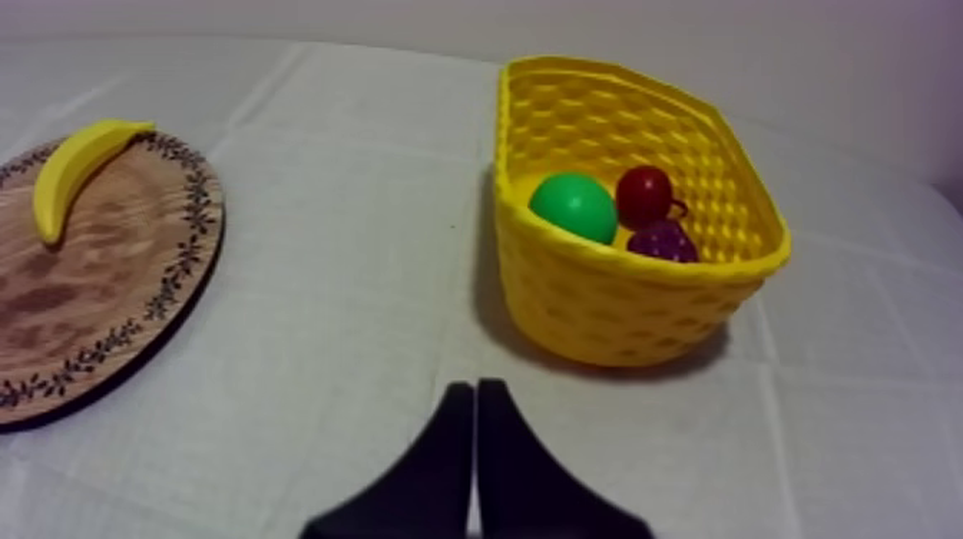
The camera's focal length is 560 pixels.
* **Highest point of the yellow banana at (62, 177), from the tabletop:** 3 cm
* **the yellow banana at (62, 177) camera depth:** 33 cm
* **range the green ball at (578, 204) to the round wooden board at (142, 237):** 31 cm
